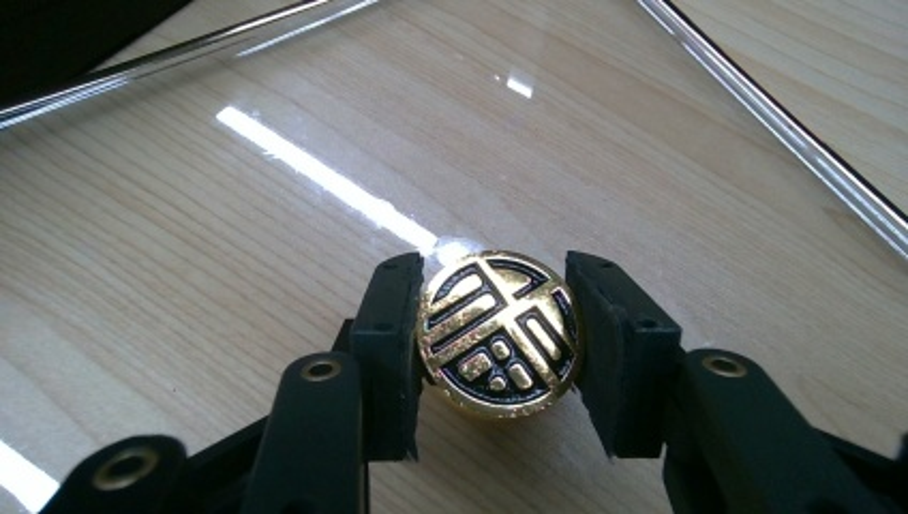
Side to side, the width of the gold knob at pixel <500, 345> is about 0.03 meters.
